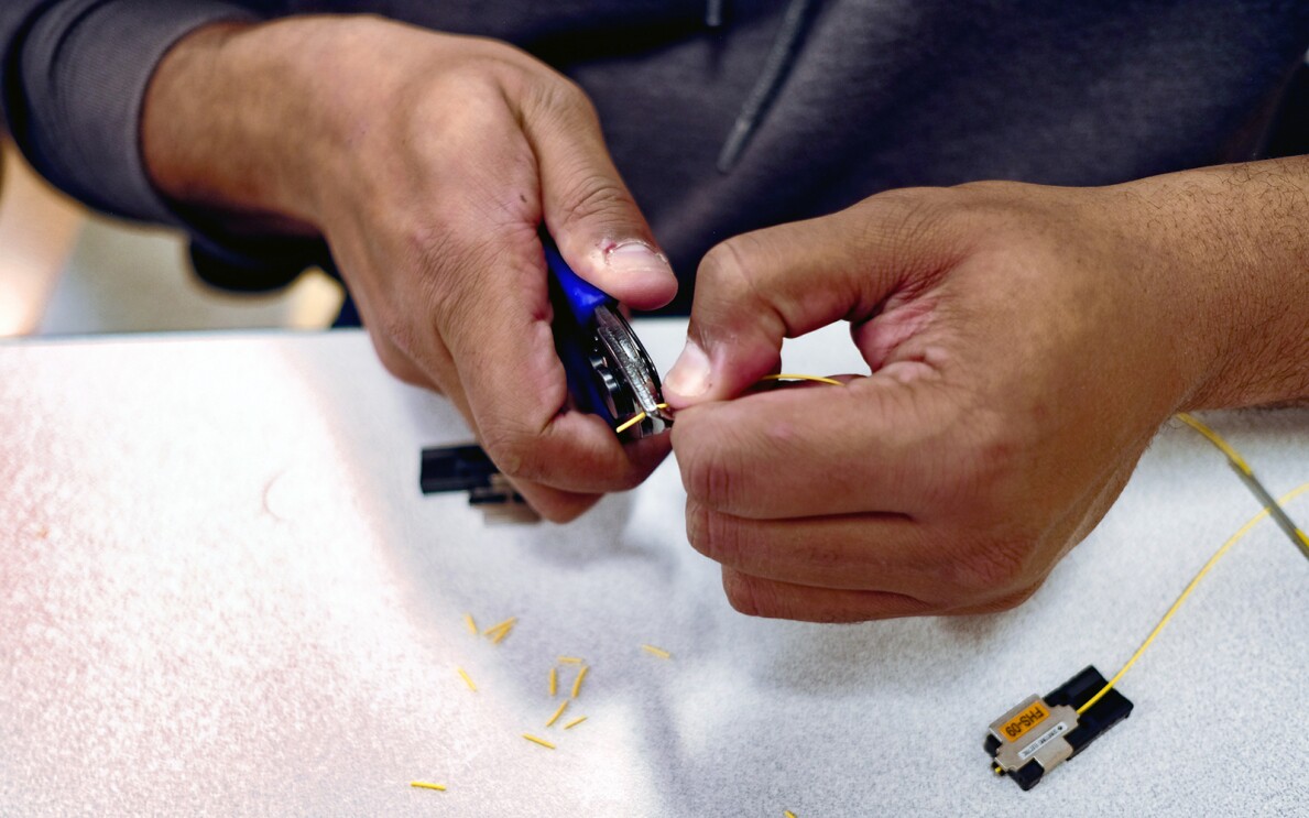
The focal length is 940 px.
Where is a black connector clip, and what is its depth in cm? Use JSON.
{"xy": [1053, 728], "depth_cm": 24.8}
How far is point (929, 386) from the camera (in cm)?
21.0
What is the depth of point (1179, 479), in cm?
29.8
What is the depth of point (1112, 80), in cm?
32.8
